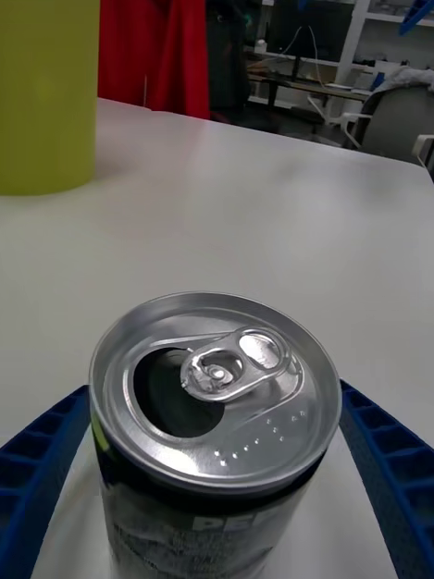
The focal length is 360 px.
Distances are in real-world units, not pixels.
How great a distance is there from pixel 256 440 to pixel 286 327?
0.03 m

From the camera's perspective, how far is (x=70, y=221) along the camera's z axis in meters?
0.35

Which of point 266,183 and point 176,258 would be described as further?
point 266,183

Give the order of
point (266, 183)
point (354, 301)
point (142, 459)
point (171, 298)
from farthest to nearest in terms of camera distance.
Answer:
1. point (266, 183)
2. point (354, 301)
3. point (171, 298)
4. point (142, 459)

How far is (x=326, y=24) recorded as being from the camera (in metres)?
2.83

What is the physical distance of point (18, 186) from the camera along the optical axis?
0.37m

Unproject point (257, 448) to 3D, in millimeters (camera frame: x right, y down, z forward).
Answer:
(7, 28, 65)

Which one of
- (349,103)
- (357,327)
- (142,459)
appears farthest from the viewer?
(349,103)

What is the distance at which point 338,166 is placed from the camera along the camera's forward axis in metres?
0.63

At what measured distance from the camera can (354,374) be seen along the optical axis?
0.23m

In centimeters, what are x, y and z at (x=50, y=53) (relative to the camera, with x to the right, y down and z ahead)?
(-14.7, -20.9, 31.9)

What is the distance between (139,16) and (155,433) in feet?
3.28

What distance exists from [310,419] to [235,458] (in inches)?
0.67

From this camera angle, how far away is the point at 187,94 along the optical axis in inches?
33.66

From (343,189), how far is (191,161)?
0.756 ft

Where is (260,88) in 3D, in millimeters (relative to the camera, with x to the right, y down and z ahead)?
(442, -2047, 3681)

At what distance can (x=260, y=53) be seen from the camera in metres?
3.29

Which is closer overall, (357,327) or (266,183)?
(357,327)

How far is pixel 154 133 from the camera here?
661 mm

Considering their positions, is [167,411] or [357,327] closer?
[167,411]

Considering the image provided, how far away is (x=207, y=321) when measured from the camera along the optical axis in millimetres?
89

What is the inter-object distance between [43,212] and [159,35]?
69.7cm

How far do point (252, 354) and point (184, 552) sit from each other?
1.68 inches
